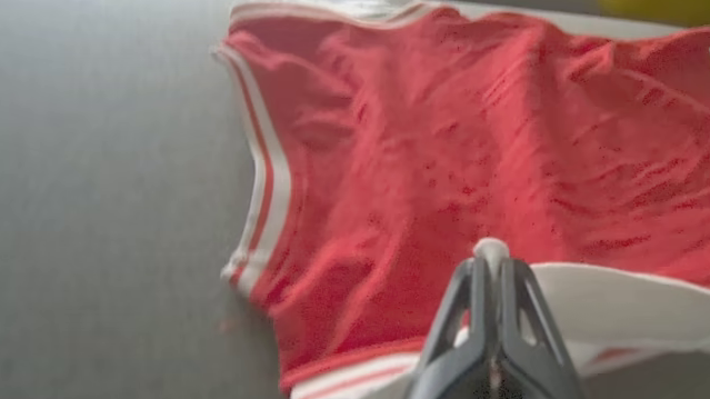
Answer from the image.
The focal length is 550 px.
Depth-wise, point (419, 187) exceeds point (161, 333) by 5 centimetres.
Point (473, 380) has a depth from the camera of 8 centimetres.
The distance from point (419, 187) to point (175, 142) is 12 centimetres.
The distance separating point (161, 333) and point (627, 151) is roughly 27 centimetres.
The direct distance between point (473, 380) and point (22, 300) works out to 20 centimetres.
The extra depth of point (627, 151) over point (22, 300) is 9 centimetres.
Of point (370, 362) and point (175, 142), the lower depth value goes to point (370, 362).
